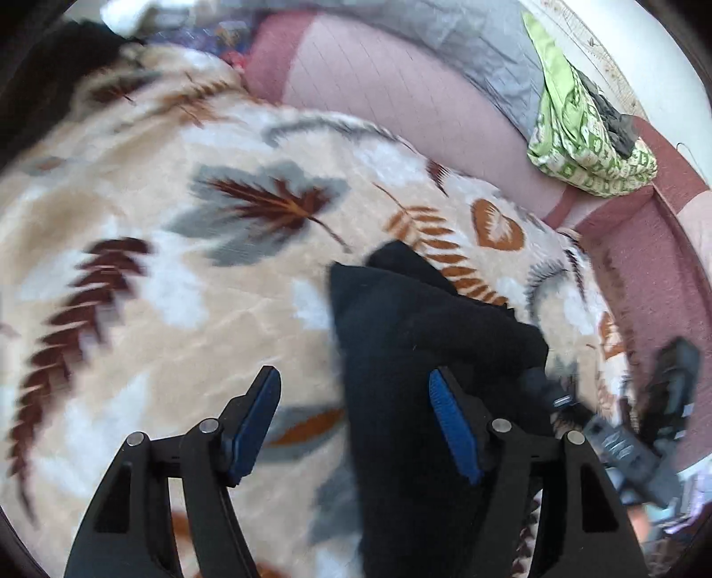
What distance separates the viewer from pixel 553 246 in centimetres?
45.2

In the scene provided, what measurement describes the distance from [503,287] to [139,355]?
1.146ft

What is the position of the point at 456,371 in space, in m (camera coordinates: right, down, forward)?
(0.057, 0.041, 0.143)

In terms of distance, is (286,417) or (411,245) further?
(411,245)

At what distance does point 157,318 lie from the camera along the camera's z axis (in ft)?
0.44

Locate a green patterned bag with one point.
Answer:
(583, 134)

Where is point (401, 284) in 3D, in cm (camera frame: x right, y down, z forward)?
(2.8, -0.8, 16.4)

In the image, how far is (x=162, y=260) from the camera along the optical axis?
5.93 inches

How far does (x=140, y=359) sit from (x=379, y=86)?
460 millimetres

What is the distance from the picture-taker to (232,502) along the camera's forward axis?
10.4cm

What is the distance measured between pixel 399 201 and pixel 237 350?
22.6cm

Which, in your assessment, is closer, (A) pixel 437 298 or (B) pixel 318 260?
(A) pixel 437 298

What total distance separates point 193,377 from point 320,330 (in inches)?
3.39

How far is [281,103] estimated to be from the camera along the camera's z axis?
33.2 cm

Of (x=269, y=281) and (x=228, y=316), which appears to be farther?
(x=269, y=281)

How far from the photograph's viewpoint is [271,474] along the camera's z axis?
0.398 ft

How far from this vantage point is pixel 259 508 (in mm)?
108

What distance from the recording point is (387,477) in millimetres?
109
